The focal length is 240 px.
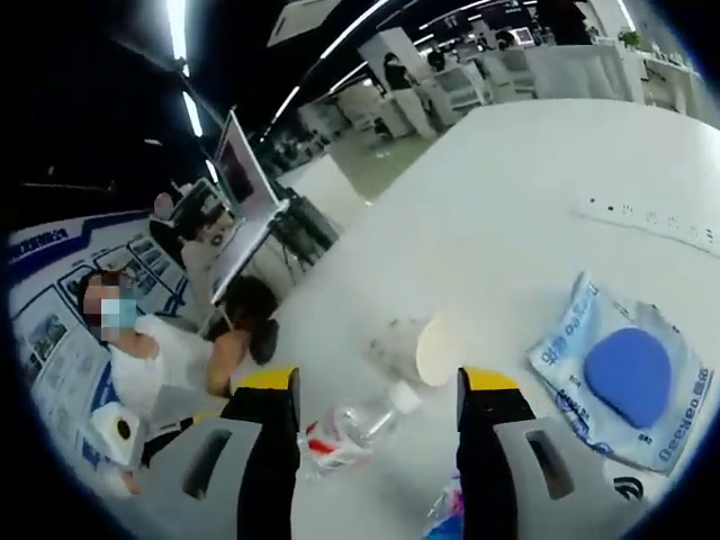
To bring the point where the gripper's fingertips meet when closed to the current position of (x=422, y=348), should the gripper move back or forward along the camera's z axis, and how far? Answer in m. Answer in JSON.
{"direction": "forward", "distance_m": 0.048}

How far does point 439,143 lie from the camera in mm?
655

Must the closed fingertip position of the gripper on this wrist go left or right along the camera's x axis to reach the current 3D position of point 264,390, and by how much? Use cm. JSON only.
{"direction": "left", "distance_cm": 5.4}

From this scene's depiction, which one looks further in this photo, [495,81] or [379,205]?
[495,81]

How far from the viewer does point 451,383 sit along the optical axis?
0.204 m

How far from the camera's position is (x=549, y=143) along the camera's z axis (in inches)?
14.04

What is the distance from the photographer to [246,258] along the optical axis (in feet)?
1.389

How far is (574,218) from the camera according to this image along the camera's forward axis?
0.231 metres

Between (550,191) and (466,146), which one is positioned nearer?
(550,191)

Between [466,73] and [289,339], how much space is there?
283.1 cm

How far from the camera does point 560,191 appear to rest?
27.1 cm

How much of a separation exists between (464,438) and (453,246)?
0.291m

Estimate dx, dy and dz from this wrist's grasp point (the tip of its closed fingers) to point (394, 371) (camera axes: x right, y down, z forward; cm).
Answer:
(1.1, 6.9, 12.2)

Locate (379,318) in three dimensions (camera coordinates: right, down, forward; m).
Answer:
(0.007, 0.078, 0.319)

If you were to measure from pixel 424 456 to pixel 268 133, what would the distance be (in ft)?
16.639

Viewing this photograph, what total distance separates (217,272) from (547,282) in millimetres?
619

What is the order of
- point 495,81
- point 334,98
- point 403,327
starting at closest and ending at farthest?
point 403,327 → point 495,81 → point 334,98

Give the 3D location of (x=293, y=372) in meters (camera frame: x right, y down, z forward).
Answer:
(-0.036, 0.049, 0.093)

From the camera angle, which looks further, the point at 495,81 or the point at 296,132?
the point at 296,132

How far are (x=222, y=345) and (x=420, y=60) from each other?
3.757 metres

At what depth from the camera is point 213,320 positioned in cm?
134.1

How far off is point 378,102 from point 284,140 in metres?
1.975

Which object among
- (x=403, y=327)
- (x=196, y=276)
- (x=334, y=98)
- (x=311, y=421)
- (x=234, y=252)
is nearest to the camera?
(x=403, y=327)

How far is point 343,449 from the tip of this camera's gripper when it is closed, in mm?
122

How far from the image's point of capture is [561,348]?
0.149m

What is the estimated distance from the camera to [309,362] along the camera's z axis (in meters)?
0.331

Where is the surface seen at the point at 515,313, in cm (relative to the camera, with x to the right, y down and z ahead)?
(14.8, 5.4, 21.4)
